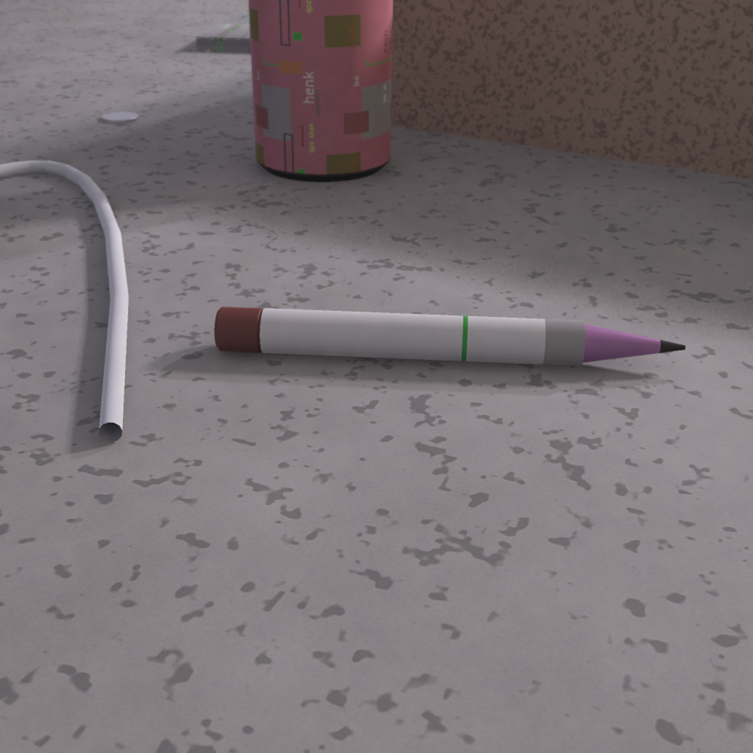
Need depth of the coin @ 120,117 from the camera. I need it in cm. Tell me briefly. Depth: 58.6 centimeters.
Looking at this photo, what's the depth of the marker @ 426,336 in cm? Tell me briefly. About 30.6 centimeters.
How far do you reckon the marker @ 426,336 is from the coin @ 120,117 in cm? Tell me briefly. Straight line: 35.0 centimeters.
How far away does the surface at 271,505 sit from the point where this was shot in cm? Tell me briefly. The surface at 271,505 sits about 24.4 centimeters away.
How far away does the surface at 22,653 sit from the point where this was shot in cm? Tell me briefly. It's about 19.9 centimeters away.
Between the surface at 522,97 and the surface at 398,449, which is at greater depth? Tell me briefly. The surface at 522,97 is more distant.
